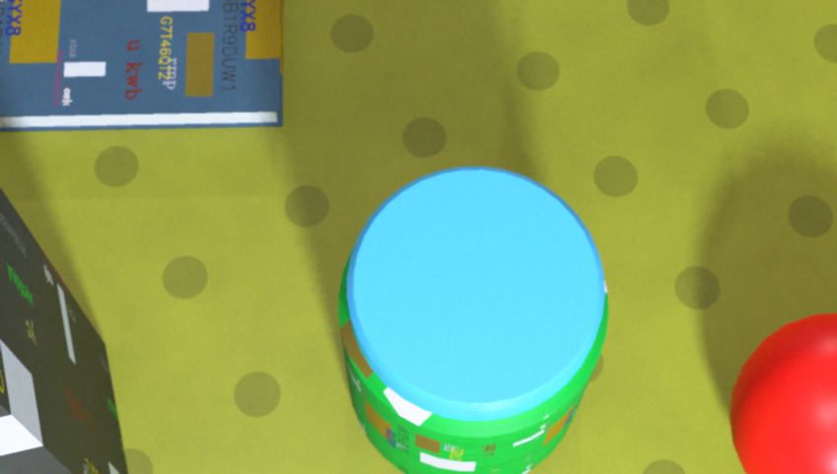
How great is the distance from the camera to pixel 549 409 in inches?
17.92

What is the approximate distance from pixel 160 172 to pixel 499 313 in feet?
0.601

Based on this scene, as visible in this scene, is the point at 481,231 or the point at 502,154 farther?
the point at 502,154

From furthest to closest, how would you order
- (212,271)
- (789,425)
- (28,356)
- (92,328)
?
(212,271)
(92,328)
(789,425)
(28,356)

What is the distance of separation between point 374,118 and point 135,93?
8.9cm

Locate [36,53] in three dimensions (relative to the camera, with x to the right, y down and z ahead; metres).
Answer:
(-0.142, -0.068, 0.578)

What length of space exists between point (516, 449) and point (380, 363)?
0.065 m

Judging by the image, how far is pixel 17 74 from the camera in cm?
57.5

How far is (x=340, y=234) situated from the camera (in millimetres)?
569

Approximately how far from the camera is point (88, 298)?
560 mm

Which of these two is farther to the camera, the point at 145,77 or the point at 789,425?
the point at 145,77

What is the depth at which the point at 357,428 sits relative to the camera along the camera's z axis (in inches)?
21.42

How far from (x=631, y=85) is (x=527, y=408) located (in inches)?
7.29

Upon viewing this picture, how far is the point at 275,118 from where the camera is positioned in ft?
1.901

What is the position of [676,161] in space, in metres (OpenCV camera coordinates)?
(0.096, -0.028, 0.579)

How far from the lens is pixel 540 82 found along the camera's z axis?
0.590 m

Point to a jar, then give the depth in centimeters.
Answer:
[471, 322], 44.5 centimeters

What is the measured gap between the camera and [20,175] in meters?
0.576
